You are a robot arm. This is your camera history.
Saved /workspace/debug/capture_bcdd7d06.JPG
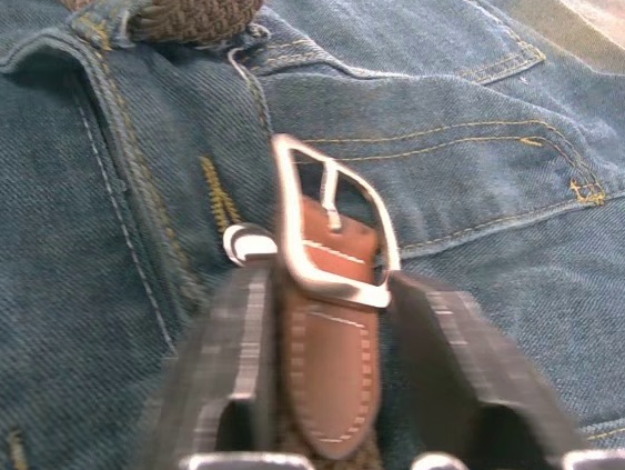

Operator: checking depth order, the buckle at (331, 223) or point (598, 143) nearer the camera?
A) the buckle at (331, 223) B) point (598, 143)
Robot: A
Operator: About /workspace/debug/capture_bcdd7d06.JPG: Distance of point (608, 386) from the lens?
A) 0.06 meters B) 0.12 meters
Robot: B
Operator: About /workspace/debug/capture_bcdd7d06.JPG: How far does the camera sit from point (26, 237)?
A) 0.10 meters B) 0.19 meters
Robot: A
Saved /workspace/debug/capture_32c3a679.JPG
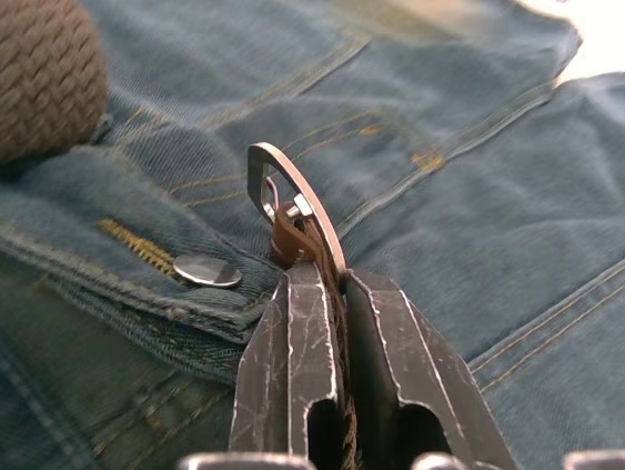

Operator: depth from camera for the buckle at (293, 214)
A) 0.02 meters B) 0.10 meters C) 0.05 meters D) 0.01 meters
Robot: B
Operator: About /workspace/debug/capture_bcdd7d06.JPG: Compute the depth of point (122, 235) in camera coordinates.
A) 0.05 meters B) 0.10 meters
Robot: B
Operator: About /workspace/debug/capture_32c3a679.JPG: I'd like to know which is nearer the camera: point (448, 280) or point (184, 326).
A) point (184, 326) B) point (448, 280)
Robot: A
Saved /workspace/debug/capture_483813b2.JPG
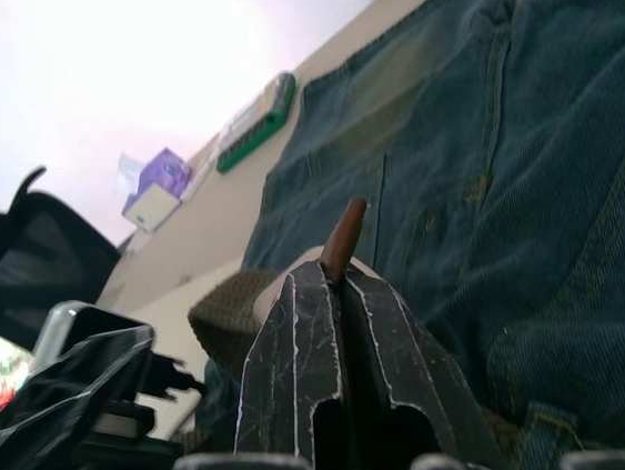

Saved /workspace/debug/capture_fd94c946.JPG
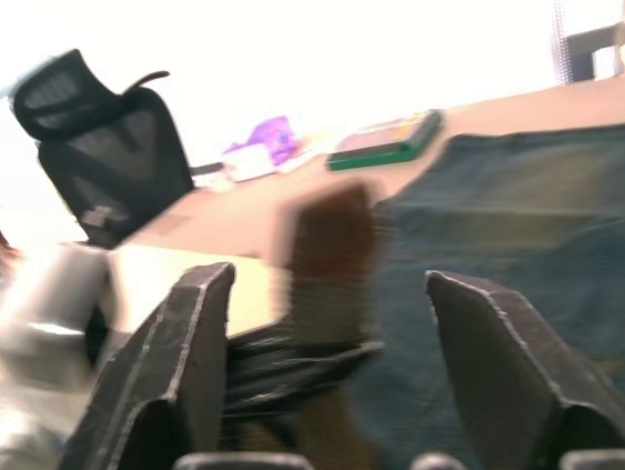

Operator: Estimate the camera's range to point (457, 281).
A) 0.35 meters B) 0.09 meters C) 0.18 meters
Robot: B
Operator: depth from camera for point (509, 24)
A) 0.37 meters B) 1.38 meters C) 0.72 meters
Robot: C
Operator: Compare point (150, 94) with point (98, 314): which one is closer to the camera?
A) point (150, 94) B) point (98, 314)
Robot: B
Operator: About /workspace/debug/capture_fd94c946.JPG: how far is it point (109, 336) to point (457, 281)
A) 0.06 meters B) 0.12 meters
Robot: B
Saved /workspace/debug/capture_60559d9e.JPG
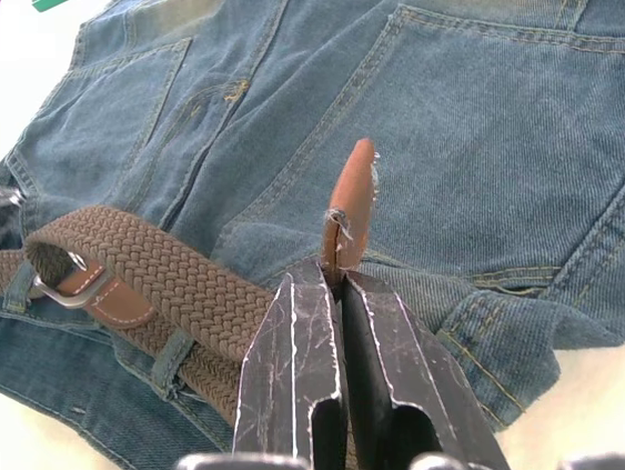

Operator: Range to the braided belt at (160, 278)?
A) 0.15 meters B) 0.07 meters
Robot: A
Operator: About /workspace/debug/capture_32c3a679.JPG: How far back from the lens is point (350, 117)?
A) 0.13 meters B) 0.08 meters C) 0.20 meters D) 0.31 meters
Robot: C
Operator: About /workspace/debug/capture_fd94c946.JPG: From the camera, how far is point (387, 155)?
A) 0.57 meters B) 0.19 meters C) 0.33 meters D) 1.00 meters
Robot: A
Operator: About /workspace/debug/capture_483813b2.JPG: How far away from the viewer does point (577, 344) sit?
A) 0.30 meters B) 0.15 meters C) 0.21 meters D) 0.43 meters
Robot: B
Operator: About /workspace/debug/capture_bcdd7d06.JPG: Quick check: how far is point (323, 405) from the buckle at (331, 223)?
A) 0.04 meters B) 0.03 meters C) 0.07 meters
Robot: A
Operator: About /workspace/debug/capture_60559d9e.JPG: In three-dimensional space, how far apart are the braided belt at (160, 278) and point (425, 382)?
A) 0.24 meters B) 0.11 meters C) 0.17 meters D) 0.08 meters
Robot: B
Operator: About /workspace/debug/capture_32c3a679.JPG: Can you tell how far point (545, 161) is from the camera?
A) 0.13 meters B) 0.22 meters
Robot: B
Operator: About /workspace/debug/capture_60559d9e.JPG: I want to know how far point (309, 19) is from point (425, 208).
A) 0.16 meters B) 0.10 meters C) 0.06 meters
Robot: A
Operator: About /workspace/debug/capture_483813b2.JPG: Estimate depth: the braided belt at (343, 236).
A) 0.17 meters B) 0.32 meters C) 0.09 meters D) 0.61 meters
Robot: C
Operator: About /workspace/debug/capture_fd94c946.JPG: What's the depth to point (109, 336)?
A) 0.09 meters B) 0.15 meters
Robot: B
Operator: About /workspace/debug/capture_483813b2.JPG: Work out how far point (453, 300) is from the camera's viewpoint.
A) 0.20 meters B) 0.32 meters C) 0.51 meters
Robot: A
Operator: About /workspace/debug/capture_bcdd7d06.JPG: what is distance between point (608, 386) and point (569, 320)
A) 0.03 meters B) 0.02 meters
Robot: B
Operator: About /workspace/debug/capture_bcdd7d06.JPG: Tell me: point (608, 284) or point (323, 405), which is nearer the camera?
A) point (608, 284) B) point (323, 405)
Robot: B
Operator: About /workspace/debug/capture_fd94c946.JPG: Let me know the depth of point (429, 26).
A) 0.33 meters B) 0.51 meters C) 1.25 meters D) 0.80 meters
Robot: D
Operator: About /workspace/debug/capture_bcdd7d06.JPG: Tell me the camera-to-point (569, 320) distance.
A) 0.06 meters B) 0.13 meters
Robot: B
